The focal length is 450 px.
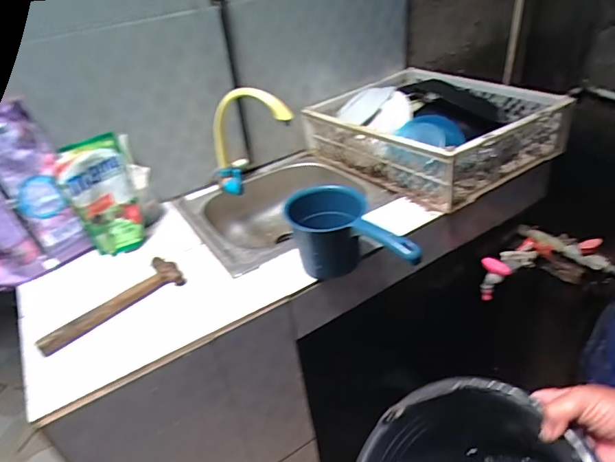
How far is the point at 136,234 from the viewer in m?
0.919

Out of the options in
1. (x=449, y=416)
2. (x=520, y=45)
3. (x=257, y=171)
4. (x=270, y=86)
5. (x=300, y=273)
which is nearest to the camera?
(x=449, y=416)

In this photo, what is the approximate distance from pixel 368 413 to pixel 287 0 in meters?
1.386

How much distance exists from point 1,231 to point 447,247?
0.882 metres

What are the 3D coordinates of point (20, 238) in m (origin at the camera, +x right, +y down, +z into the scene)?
(-0.537, 0.013, 0.833)

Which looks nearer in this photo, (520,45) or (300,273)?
(300,273)

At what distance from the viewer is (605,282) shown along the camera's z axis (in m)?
0.935

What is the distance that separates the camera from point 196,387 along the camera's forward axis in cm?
75.6

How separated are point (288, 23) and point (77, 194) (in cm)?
50.9

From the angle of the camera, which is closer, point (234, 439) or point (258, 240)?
point (234, 439)

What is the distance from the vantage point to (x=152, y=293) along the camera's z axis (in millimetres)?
790

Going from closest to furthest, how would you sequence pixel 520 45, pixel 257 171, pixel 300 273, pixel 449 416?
pixel 449 416 → pixel 300 273 → pixel 257 171 → pixel 520 45

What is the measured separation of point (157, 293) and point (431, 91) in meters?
0.702

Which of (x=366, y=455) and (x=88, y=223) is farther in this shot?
(x=88, y=223)

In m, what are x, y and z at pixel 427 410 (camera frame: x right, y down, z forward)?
(0.151, 0.225, 0.562)

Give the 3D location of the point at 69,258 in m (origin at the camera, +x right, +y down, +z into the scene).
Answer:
(-0.473, 0.054, 0.886)

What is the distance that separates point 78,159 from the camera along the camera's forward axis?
82.3cm

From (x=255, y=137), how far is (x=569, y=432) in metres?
0.985

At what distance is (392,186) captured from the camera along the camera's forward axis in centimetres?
98.8

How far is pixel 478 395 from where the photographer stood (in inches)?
21.04

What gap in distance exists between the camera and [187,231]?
94.9cm

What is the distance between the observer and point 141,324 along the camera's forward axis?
2.473 feet

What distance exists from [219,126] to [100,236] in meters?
0.339
